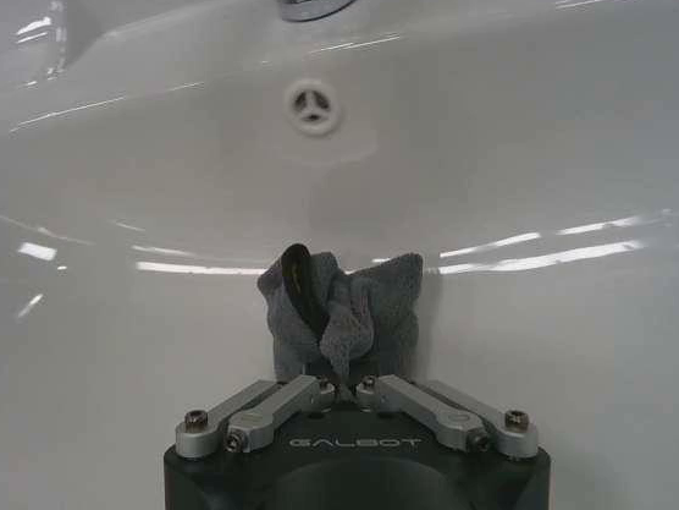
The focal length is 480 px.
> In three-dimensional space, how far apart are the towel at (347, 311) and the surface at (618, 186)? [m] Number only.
0.126
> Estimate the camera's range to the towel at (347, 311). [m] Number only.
0.205
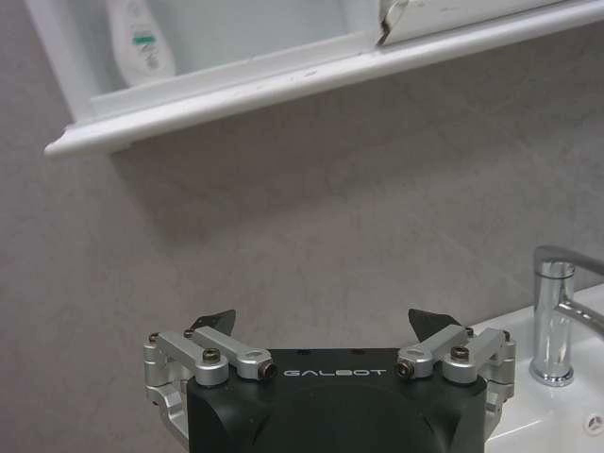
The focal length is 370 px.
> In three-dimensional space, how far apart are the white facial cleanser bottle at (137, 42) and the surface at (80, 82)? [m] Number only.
0.060
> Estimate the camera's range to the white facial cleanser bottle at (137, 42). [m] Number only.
0.327
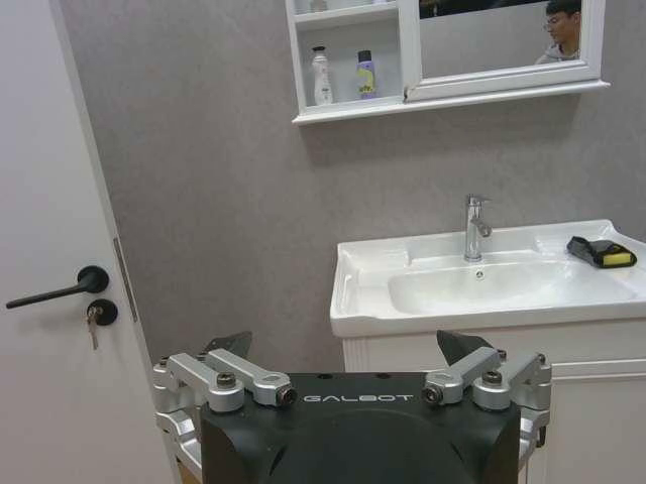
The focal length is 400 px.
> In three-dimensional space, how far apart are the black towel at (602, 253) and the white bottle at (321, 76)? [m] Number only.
0.848
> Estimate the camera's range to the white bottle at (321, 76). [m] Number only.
1.043
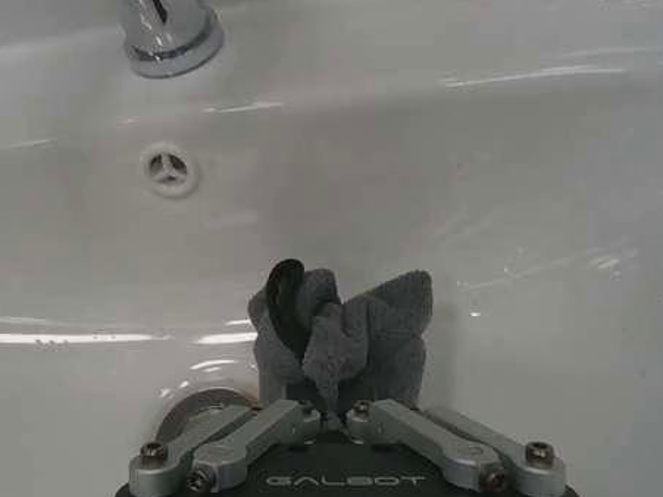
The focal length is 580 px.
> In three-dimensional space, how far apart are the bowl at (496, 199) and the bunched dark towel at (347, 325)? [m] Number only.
0.094
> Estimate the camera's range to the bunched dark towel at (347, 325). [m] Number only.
0.207
